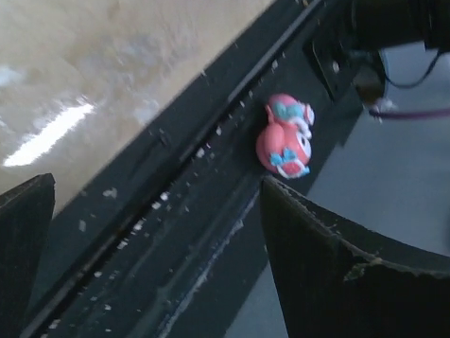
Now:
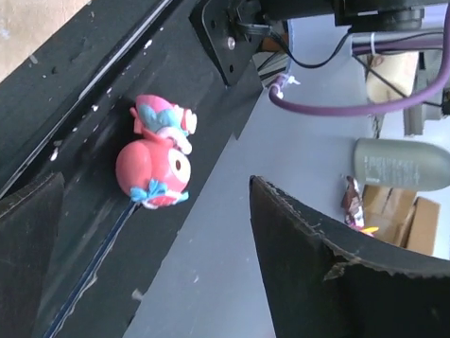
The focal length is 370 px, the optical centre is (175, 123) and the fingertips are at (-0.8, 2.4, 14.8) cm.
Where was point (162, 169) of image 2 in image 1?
[292, 142]
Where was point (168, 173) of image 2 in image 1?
[297, 146]
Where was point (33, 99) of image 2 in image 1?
[202, 99]
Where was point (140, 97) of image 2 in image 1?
[273, 96]
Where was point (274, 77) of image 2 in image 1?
[373, 101]
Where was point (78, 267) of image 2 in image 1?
[230, 214]
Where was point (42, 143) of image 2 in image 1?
[207, 126]
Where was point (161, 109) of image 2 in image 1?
[289, 104]
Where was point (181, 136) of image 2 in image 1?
[304, 123]
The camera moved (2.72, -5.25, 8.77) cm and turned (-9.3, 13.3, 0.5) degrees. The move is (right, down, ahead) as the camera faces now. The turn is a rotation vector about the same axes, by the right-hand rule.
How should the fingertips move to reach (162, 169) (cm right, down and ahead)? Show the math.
Match in image 1: (292, 142)
Lens distortion: small
Corrected for the turn = (292, 142) rotated by (9.3, -13.3, -0.5) degrees = (203, 81)
Shift in y = 81 - 169 = -88 px
Pixels from centre = 81 - 123 = -42 px
Depth = (focal length * move down - pixels from centre * move ahead) / shift = (370 * (-5.25) - (-42) * 8.77) / (-88) = (-1942.5 - (-368.34)) / (-88) = -1574.16 / (-88) = 17.9 cm
Right of the camera = (x - centre x) * depth / focal length = (162 - 175) * 17.9 / 370 = -0.6 cm
Down from the camera = (y - centre y) * depth / focal length = (169 - 123) * 17.9 / 370 = 2.2 cm
From the fingertips = (right, down, depth) - fingertips = (-0.6, 2.2, 17.9) - (-0.8, 2.4, 14.8) = (0.2, -0.2, 3.1) cm
Would closing now pinch that exact spot? no
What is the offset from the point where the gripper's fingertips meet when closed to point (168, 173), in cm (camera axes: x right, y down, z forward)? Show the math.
Match in image 1: (297, 146)
Lens distortion: small
Corrected for the turn = (297, 146) rotated by (9.3, -13.3, -0.5) degrees = (207, 85)
Shift in y = 85 - 173 = -88 px
Pixels from centre = 85 - 123 = -38 px
Depth = (focal length * move down - pixels from centre * move ahead) / shift = (370 * (-5.25) - (-38) * 8.77) / (-88) = (-1942.5 - (-333.26)) / (-88) = -1609.24 / (-88) = 18.3 cm
Right of the camera = (x - centre x) * depth / focal length = (168 - 175) * 18.3 / 370 = -0.3 cm
Down from the camera = (y - centre y) * depth / focal length = (173 - 123) * 18.3 / 370 = 2.5 cm
From the fingertips = (right, down, depth) - fingertips = (-0.3, 2.5, 18.3) - (-0.8, 2.4, 14.8) = (0.5, 0.1, 3.5) cm
Would closing now pinch that exact spot? no
